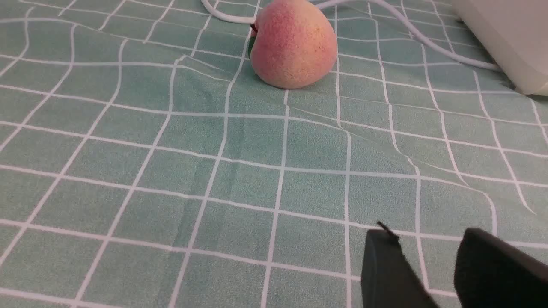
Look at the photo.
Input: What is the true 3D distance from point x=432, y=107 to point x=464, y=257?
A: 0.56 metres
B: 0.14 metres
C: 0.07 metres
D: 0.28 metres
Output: D
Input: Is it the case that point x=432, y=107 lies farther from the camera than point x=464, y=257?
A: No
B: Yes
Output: B
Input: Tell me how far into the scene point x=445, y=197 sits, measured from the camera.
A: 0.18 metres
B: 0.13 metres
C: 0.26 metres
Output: C
